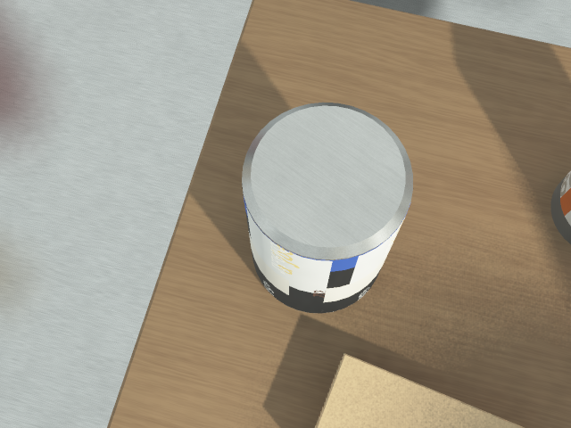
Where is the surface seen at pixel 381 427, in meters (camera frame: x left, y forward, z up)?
(-0.046, 0.331, -0.102)

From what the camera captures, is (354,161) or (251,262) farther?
(251,262)

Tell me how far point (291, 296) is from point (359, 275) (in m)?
0.05

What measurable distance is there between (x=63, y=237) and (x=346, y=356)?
1055 millimetres

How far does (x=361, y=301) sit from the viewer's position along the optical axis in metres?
0.39

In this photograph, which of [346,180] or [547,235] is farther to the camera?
[547,235]

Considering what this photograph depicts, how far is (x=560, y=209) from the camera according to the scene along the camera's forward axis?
1.284 feet

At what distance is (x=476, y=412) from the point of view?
1.093 feet

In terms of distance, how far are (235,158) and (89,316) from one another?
0.92 metres

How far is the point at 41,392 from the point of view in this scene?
119.7cm

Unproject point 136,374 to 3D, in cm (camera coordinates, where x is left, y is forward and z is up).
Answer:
(8.0, 37.2, -8.6)

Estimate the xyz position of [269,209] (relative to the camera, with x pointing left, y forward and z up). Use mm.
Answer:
(7, 288, 2)

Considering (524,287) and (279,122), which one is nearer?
(279,122)

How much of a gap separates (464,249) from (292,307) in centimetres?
10.6

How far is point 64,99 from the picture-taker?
1402 millimetres

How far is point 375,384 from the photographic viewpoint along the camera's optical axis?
13.29 inches

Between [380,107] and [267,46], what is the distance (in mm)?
84

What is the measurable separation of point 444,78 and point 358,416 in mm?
221

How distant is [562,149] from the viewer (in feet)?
1.38

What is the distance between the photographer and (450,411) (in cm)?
33.3

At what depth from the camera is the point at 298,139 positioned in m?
0.30
